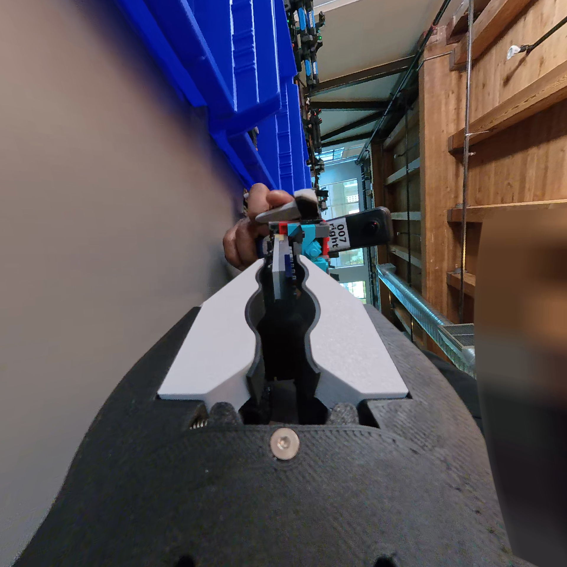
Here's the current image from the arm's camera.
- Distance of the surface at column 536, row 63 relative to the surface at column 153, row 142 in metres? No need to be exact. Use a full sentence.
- The real-world distance between the surface at column 153, row 142 and the surface at column 536, row 63 is approximately 4.6 m.
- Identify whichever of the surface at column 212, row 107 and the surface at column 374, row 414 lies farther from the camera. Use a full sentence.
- Of the pair the surface at column 212, row 107 and the surface at column 374, row 414, the one farther out is the surface at column 212, row 107.
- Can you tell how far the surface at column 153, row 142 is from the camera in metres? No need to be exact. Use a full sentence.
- Relative to the camera, the surface at column 153, row 142 sits at a depth of 0.2 m.
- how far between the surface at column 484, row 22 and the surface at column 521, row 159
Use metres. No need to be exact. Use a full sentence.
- The surface at column 521, row 159 lies at a distance from the surface at column 484, row 22 of about 1.8 m.
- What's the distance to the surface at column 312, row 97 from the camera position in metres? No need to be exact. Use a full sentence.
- From where the picture was taken, the surface at column 312, row 97 is about 5.0 m away.
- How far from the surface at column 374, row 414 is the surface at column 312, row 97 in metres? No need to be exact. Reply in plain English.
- Straight-line distance, the surface at column 312, row 97 to the surface at column 374, row 414: 6.4 m.
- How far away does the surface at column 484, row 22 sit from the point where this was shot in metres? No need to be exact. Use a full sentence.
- The photo places the surface at column 484, row 22 at a depth of 3.0 m.
